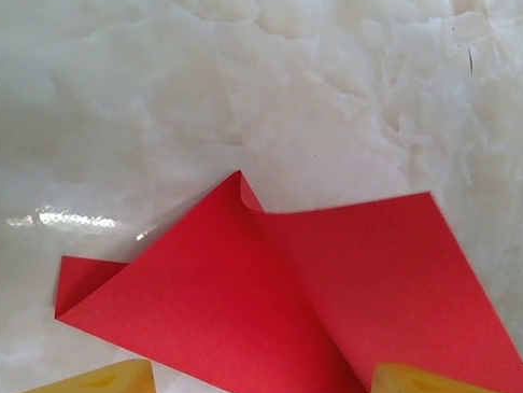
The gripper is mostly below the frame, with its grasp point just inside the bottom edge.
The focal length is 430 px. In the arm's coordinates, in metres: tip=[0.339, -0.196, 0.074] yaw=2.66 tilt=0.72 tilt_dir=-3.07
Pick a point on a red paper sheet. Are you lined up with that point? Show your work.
Red paper sheet: pixel (279, 309)
Going straight down, the gripper lands at: (160, 316)
Offset right in the picture ≈ 0.046 m
Offset up in the picture ≈ -0.004 m
Picture right, in the arm's axes = (cos(yaw), sin(yaw)) = (cos(2.66), sin(2.66)) = (-0.886, 0.463)
Picture up, in the arm's axes = (-sin(yaw), cos(yaw)) = (-0.463, -0.886)
Move = offset right × picture right + offset up × picture up = 0.046 × (-0.886, 0.463) + (-0.004) × (-0.463, -0.886) = (-0.039, 0.025) m
Goal = tip + move = (0.339, -0.196) + (-0.039, 0.025) = (0.300, -0.171) m
Distance to move = √((-0.039)² + 0.025²) = 0.046 m
Lined up (within 0.02 m)? 0.046 ≥ 0.02, so no
